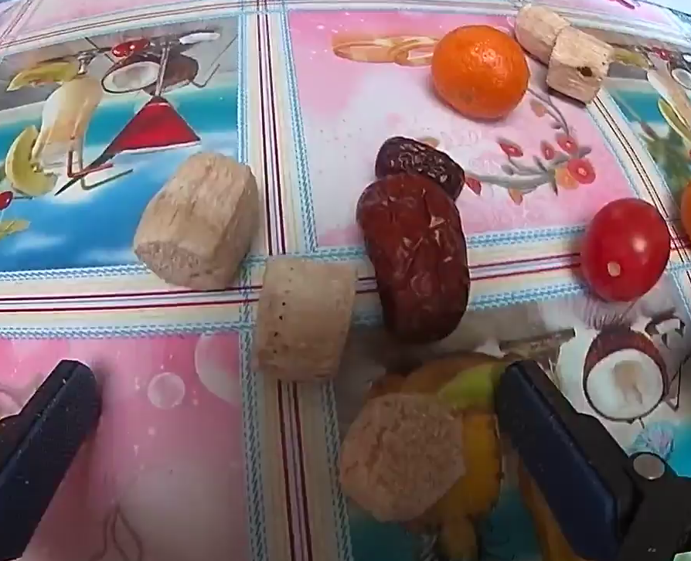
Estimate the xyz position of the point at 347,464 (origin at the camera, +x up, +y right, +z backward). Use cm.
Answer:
(-3.9, 0.1, -9.6)

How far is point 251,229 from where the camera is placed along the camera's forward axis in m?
0.125

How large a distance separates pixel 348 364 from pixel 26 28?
9.42 inches

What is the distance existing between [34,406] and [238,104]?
0.409 feet

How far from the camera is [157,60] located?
17.2 cm

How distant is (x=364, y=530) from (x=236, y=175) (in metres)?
0.093

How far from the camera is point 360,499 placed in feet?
0.314

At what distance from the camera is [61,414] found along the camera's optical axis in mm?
87

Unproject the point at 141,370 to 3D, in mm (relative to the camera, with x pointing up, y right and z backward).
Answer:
(-24, -52, -114)

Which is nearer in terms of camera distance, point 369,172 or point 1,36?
point 369,172

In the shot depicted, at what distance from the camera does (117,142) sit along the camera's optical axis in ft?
0.492

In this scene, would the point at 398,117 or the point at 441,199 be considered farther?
the point at 398,117

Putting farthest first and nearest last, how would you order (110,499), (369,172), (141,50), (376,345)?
(141,50) → (369,172) → (376,345) → (110,499)

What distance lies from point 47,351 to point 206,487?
0.058 metres

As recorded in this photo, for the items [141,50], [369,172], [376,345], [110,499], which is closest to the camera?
[110,499]

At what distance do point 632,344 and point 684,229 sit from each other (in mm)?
62

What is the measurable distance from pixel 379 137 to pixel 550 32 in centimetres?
9.6

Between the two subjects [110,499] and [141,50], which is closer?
[110,499]

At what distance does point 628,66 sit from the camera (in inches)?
7.92

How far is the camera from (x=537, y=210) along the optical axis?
148mm

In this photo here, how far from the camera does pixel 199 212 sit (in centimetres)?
11.0

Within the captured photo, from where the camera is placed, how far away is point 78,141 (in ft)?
0.489

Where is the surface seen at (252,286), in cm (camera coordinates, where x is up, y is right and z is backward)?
(-0.2, -2.5, -12.8)
